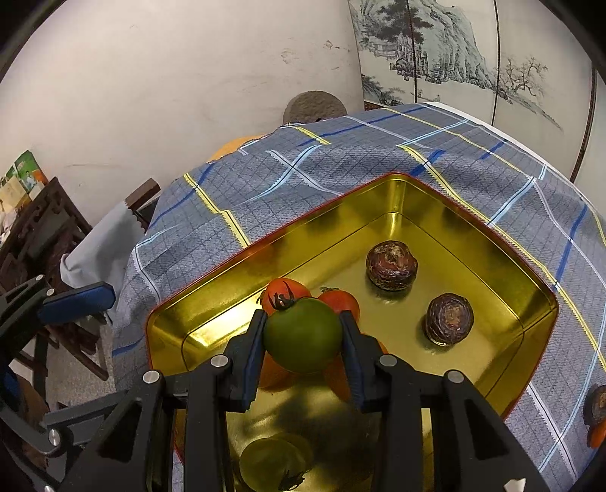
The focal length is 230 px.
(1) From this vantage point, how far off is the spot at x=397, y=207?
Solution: ~20.0 centimeters
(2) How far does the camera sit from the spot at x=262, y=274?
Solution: ~17.7 centimeters
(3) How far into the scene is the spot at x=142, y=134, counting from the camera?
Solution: ~107.1 centimeters
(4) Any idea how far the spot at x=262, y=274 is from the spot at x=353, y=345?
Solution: ~10.4 centimeters
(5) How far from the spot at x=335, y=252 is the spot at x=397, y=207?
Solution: ~7.4 centimeters
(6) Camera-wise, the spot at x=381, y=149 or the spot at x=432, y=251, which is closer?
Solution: the spot at x=432, y=251
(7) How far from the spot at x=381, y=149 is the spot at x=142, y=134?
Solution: ~152.8 centimeters
